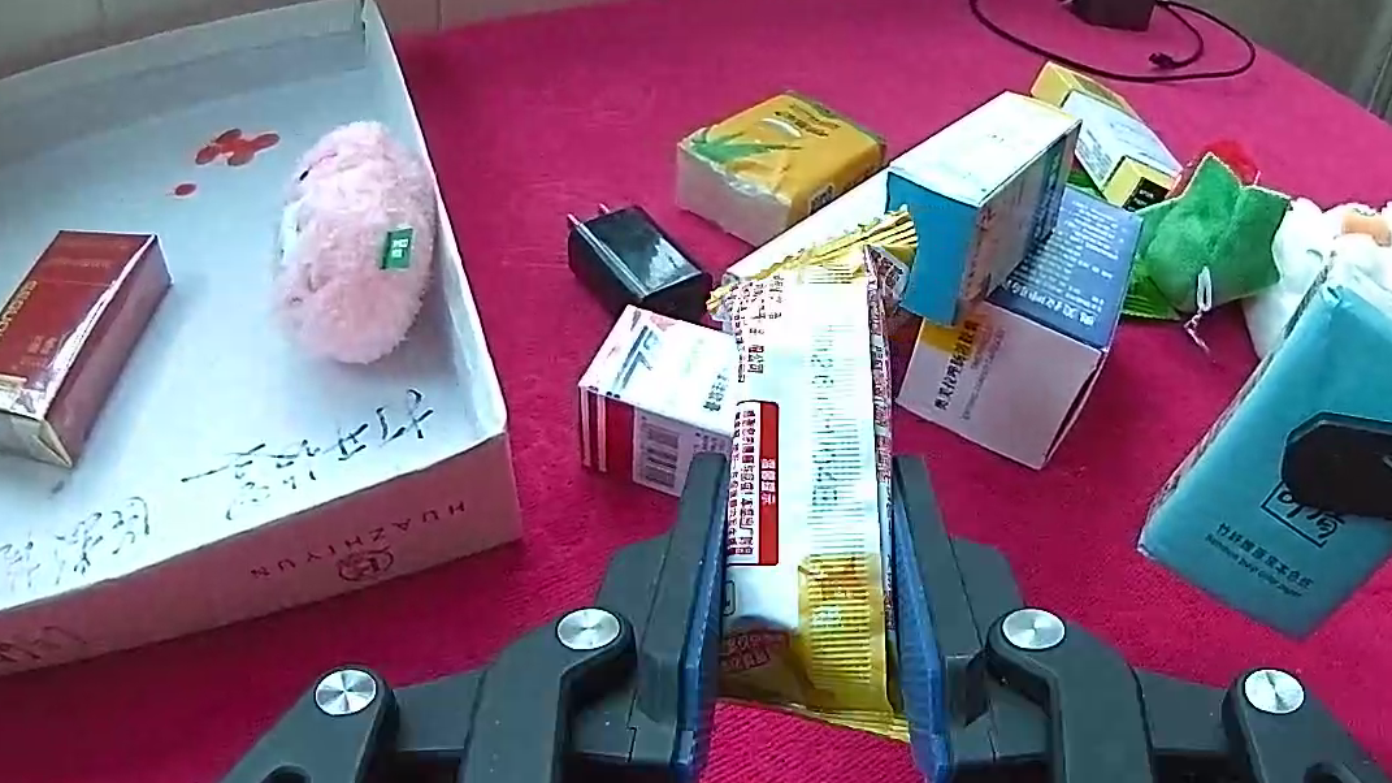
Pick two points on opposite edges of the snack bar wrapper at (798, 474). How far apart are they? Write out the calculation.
Real size ~ 2.2 cm
Opposite edges: (729, 474), (890, 475)
Size in the image = sqrt((890 - 729)**2 + (475 - 474)**2) = 161 px
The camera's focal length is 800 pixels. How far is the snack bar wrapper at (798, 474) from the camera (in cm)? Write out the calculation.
Depth = focal length * real size / size in the image = 800 * 2.2 / 161 = 10.9 cm
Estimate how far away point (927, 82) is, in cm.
43.6
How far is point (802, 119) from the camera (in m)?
0.315
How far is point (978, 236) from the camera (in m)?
0.180
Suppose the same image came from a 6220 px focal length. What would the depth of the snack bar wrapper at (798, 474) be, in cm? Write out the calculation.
Depth = focal length * real size / size in the image = 6220 * 2.2 / 161 = 85.0 cm
